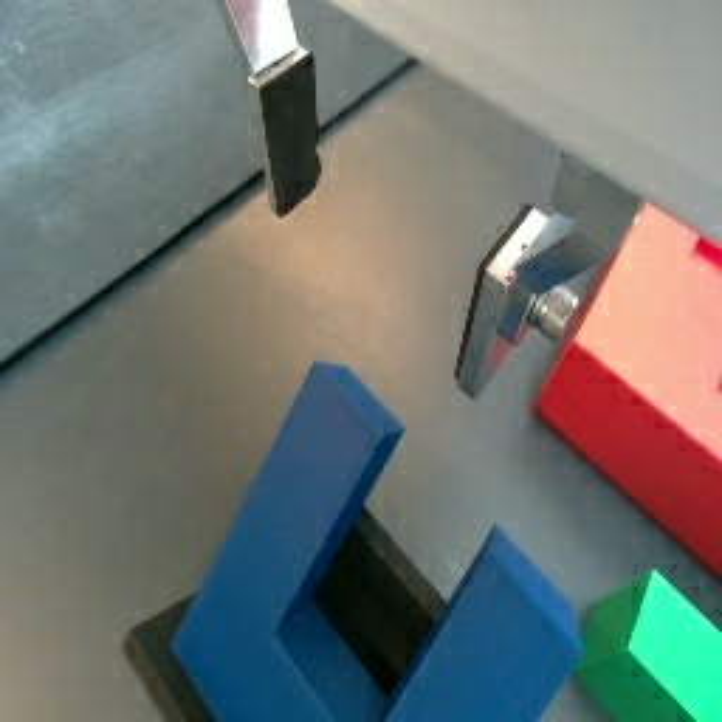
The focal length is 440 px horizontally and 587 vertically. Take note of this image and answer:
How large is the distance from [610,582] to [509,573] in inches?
5.32

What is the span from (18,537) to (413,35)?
23.4 cm

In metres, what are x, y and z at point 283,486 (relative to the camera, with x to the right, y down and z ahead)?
(-0.024, 0.032, 0.149)

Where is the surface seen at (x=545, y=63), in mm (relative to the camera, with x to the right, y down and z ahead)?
(28, -32, 64)

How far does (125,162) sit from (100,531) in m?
0.165

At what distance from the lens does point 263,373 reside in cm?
25.4

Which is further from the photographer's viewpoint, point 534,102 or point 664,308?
point 664,308

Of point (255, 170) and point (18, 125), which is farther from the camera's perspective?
point (255, 170)

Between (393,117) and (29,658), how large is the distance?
360 mm

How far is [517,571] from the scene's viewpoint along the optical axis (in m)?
0.127

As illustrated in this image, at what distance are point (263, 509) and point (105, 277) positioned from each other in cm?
17.8

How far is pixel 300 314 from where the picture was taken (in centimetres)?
27.5

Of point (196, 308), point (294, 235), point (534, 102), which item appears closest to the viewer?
point (534, 102)

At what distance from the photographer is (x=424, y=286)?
295 mm

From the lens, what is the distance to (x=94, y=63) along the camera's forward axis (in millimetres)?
258

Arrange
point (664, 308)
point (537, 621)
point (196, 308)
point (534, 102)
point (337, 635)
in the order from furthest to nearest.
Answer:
point (196, 308) → point (664, 308) → point (337, 635) → point (537, 621) → point (534, 102)

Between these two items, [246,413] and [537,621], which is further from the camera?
[246,413]

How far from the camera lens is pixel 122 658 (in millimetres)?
186

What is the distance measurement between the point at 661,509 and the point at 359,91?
31.4cm

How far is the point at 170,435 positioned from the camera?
0.762 feet

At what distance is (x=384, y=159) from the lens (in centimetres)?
35.0

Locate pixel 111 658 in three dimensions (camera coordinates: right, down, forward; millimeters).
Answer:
(-103, 95, 186)

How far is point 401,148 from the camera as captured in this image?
14.12 inches
